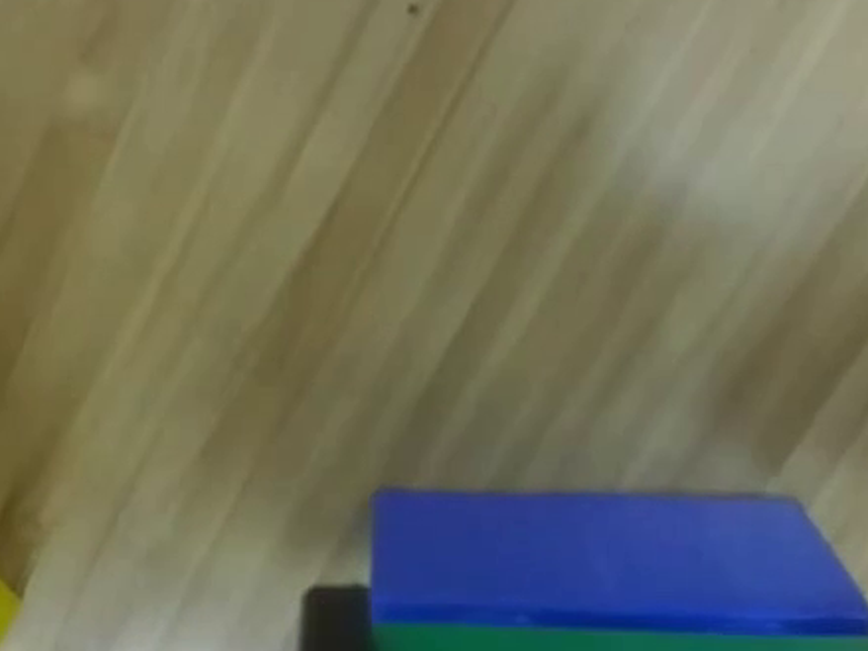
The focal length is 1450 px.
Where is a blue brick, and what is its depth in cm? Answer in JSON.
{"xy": [487, 558], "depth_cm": 18.1}
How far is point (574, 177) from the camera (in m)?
0.20
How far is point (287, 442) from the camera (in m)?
0.21
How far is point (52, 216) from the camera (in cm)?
19.5
